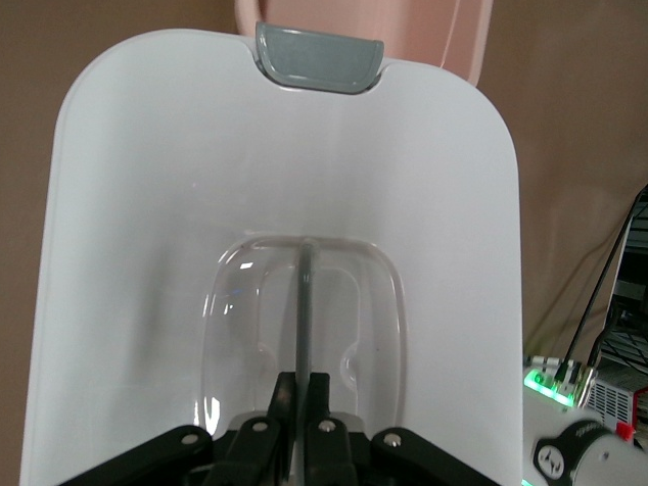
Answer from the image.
Operator: Depth to point column 480, row 284, please.
Robot: Approximately 19.1 cm.
Operator: Depth to point column 149, row 262, please.
Robot: Approximately 17.8 cm.
Operator: Depth to point column 413, row 191, please.
Robot: Approximately 19.8 cm.
Operator: Depth to point column 295, row 281, please.
Robot: Approximately 19.5 cm.
Operator: Depth to point column 328, row 79, please.
Robot: Approximately 18.1 cm.
